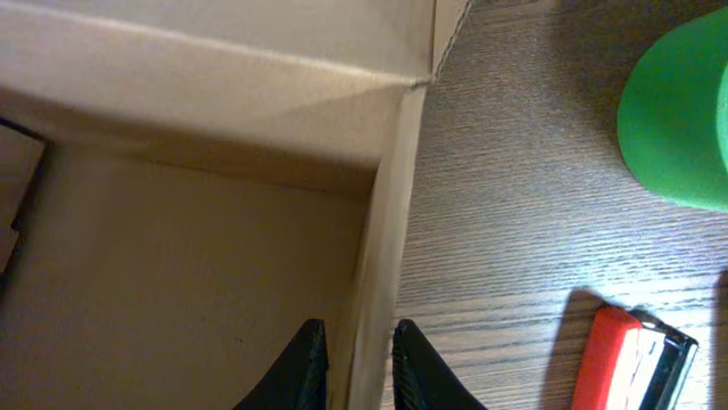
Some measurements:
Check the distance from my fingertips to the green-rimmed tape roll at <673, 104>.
roughly 14.6 centimeters

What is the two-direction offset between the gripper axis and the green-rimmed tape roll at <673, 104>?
right by 11.9 centimeters, then up by 4.6 centimeters

